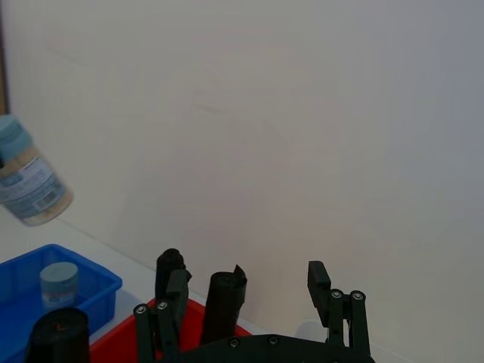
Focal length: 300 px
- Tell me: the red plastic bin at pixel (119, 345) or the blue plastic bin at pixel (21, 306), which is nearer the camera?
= red plastic bin
